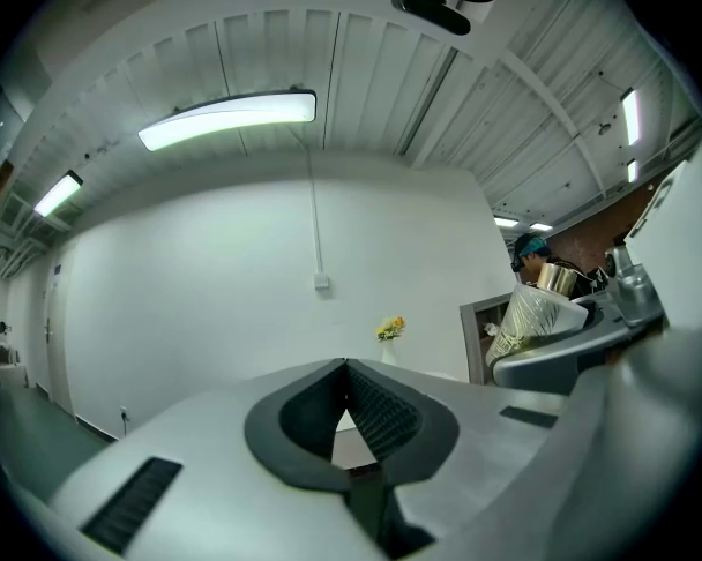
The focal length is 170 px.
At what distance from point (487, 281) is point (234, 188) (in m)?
2.228

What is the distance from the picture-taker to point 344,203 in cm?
121.5

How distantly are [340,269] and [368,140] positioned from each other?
1.272 m

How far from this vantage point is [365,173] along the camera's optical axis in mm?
1319

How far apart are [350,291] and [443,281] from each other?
2.352 ft

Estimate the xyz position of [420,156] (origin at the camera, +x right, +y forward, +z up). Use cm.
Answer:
(66.2, 135.7, 116.0)

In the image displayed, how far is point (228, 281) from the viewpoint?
3.145 feet

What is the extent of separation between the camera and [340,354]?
985 mm

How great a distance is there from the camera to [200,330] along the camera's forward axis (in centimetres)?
86.1

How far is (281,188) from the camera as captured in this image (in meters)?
1.155

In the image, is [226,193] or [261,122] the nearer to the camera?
[261,122]

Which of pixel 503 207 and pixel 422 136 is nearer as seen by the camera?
pixel 422 136

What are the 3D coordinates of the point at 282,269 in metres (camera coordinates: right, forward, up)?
(-0.428, 1.038, 0.067)

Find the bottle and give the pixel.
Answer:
[537,320]

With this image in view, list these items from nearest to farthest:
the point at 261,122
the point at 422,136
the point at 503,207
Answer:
the point at 261,122 → the point at 422,136 → the point at 503,207

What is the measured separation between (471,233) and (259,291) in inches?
70.47

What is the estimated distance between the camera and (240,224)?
104.6 cm

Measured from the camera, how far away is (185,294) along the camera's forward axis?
0.883 meters
